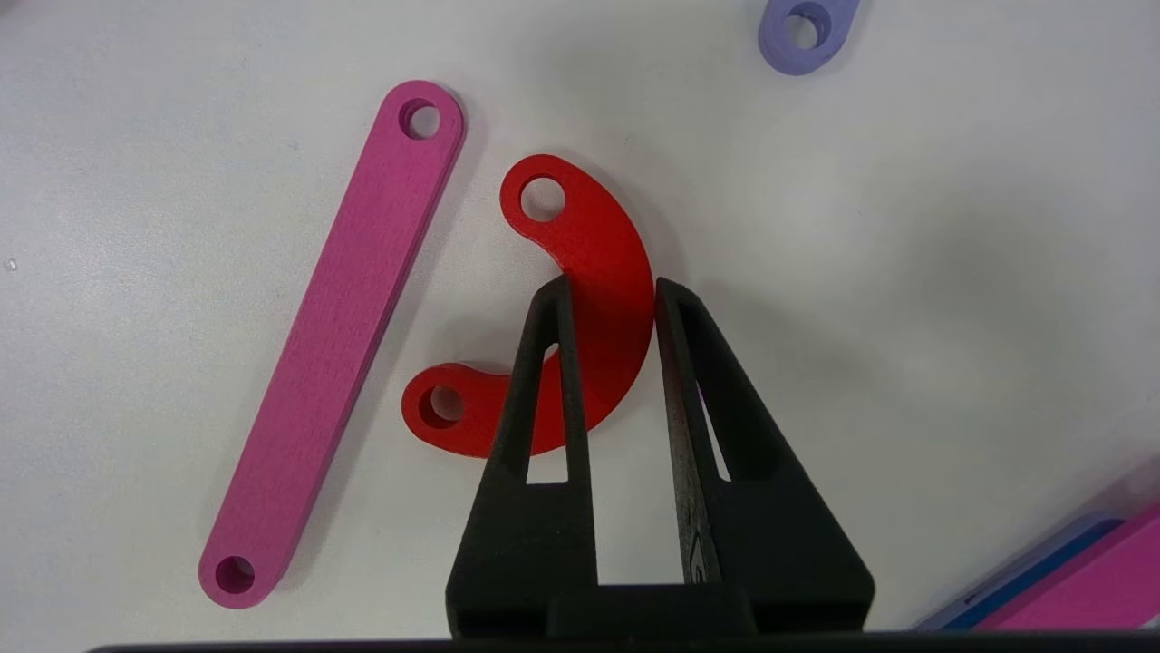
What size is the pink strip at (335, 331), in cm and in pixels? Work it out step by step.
Actual size ≈ 12.7 cm
Edges: (223, 605), (437, 86)
Apparent size = sqrt((437 - 223)^2 + (605 - 86)^2) = 561 px
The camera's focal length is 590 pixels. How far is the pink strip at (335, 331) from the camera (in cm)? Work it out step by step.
Distance from the camera = focal length * actual size / apparent size = 590 * 12.7 / 561 = 13.4 cm
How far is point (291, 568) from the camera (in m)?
0.141
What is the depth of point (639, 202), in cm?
13.5
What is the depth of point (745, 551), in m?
0.070
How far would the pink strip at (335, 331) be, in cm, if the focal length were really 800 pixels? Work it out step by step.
Distance from the camera = focal length * actual size / apparent size = 800 * 12.7 / 561 = 18.1 cm
